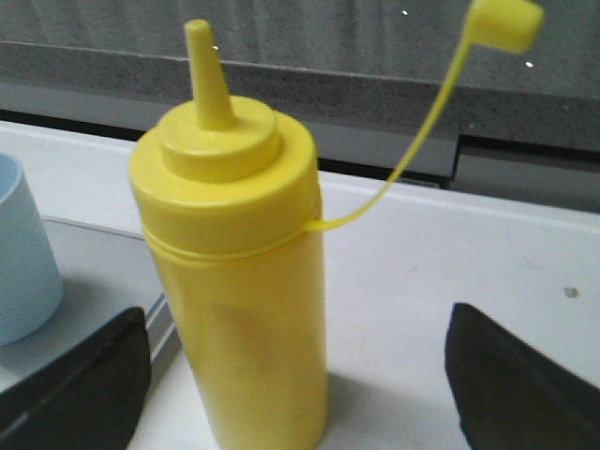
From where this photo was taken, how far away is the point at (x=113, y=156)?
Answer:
18.7 in
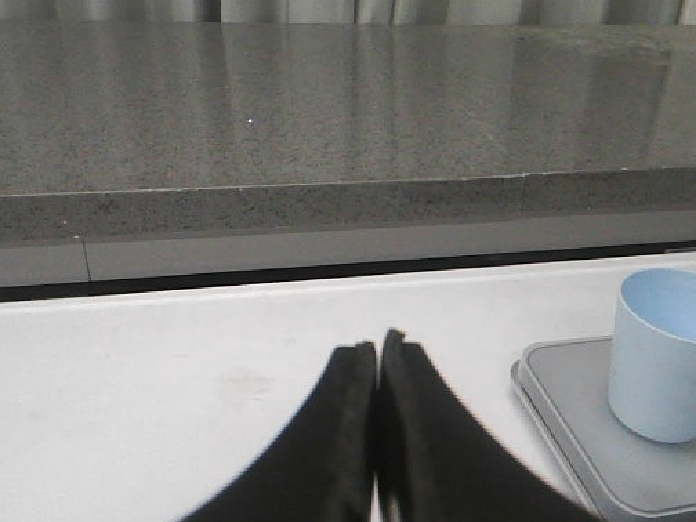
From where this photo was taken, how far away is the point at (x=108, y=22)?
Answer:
40.9 in
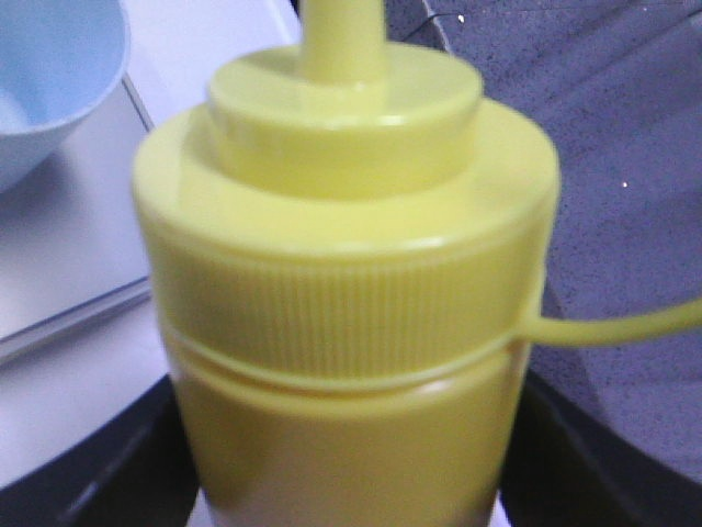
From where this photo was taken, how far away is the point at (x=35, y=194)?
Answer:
8.1 in
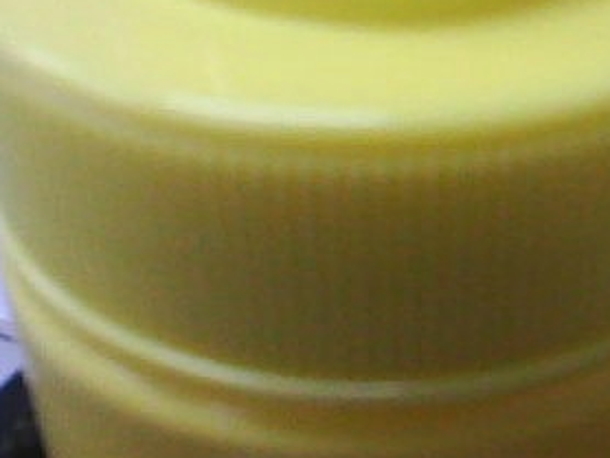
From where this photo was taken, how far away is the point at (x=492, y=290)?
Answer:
2.5 in
